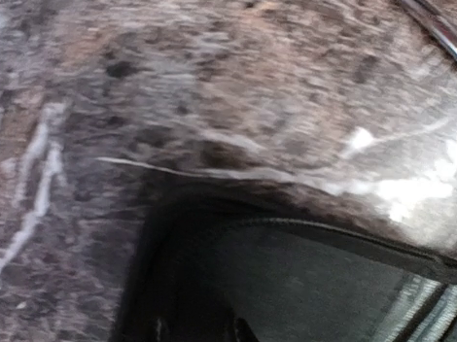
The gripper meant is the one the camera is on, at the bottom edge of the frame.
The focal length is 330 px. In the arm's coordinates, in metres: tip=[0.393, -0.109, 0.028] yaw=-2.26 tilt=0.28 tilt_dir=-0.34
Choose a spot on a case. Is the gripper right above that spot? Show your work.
Case: pixel (356, 301)
Spot straight below the gripper: (202, 313)
Offset right in the picture ≈ 0.054 m
Offset up in the picture ≈ 0.003 m
Picture right, in the arm's axes = (cos(yaw), sin(yaw)) = (cos(-2.26), sin(-2.26)) = (-0.636, -0.772)
Picture up, in the arm's axes = (-sin(yaw), cos(yaw)) = (0.772, -0.636)
Move = offset right × picture right + offset up × picture up = 0.054 × (-0.636, -0.772) + 0.003 × (0.772, -0.636) = (-0.032, -0.044) m
Target = tip + move = (0.393, -0.109) + (-0.032, -0.044) = (0.361, -0.153) m
Length of the move = √((-0.032)² + (-0.044)²) = 0.054 m
Lined up (within 0.02 m)? 0.054 ≥ 0.02, so no
